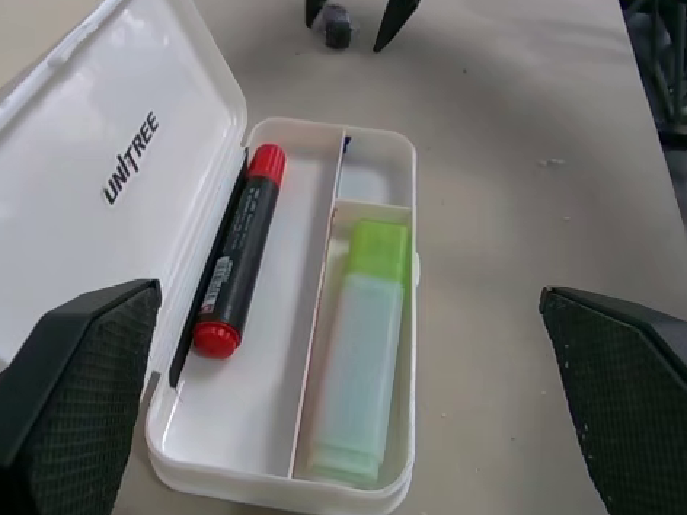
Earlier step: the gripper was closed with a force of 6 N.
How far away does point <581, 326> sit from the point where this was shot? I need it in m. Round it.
0.09
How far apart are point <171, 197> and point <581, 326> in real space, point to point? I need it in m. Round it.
0.17
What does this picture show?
An open white case on a pale surface holds a black and red marker and a pale green item with a bright green end, with dark gripper fingers at either side.
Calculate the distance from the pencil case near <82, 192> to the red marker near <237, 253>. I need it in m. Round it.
0.07
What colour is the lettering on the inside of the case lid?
Black
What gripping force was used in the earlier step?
6 N
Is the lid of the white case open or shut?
Open
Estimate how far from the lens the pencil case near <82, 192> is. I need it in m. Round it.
0.18
